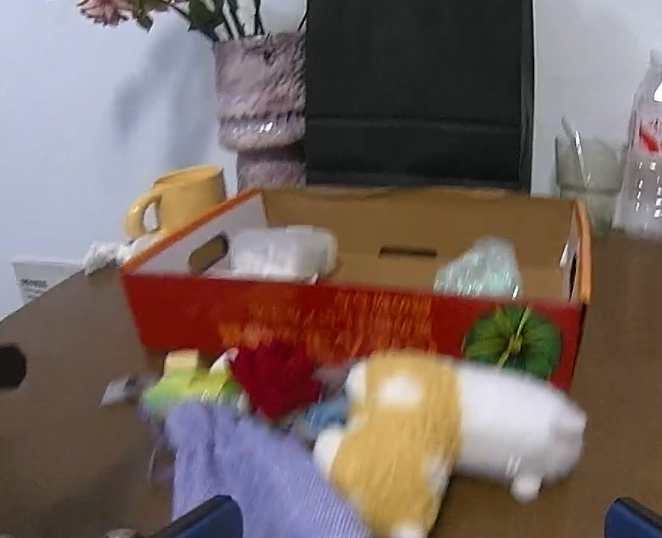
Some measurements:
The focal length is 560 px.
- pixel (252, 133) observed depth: 685 millimeters
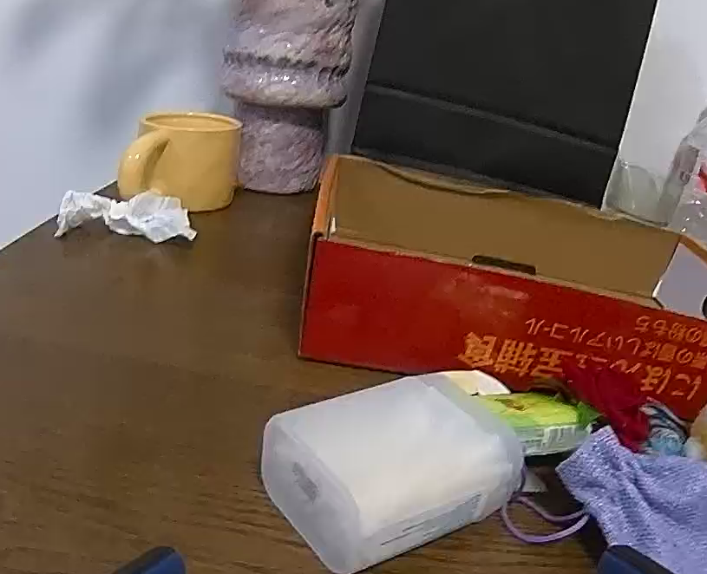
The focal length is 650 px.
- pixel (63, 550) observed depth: 204 millimeters
